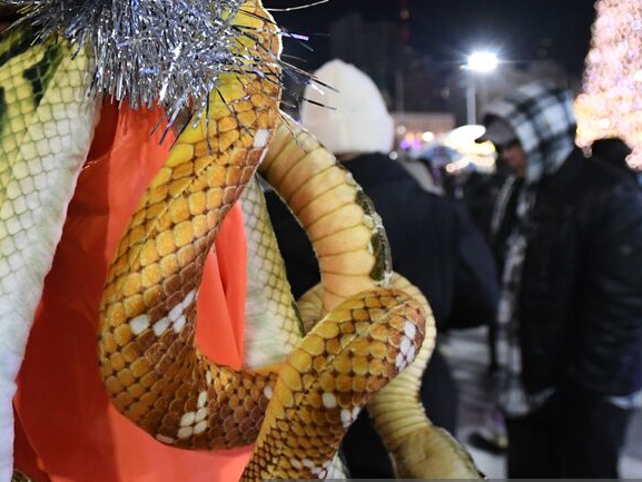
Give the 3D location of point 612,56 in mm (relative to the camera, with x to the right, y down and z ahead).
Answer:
(4200, -2733, 12994)

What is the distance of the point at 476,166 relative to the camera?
32.2 ft

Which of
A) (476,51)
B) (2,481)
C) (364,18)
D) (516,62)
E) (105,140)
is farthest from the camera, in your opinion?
(516,62)

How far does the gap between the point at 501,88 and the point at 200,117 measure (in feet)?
61.8

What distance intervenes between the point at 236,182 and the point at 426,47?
59.4ft

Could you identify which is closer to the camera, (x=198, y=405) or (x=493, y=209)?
(x=198, y=405)

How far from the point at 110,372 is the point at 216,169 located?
0.53 ft

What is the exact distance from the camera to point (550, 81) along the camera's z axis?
10.3ft

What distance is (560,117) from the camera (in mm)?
2908

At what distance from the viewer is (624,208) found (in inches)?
103

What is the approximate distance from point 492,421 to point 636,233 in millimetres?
2376

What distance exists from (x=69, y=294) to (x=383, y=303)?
291mm

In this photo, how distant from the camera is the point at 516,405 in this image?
2.85 meters

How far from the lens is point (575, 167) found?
2.73m

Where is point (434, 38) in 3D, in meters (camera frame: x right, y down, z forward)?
(2.33, -4.28, 18.12)

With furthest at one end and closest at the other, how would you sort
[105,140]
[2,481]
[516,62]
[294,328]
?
[516,62]
[294,328]
[105,140]
[2,481]

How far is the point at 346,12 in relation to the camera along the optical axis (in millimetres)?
2172

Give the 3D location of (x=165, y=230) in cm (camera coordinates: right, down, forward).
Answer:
(-11, -1, 58)

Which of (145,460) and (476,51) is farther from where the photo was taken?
(476,51)

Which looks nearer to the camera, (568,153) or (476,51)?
(568,153)

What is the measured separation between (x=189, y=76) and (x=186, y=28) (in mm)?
33

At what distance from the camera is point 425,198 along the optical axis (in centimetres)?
228

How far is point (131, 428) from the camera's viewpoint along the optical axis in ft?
2.49
